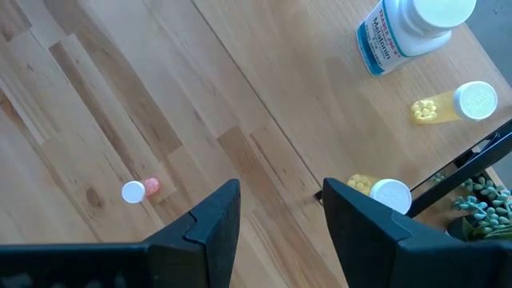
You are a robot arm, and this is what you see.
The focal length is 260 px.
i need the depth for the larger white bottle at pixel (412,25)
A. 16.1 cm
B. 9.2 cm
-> A
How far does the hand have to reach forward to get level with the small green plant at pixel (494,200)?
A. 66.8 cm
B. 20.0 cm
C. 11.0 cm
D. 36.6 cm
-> B
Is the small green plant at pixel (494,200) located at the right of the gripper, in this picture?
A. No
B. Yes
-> B
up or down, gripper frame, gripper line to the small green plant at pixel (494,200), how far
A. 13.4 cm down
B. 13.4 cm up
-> A
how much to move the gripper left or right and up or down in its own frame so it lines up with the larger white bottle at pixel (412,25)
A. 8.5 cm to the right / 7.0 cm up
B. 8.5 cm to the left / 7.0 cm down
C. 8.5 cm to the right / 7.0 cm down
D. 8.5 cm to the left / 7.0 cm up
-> A
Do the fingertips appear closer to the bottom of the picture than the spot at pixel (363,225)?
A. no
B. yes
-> A
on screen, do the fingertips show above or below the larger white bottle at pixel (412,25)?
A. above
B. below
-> B
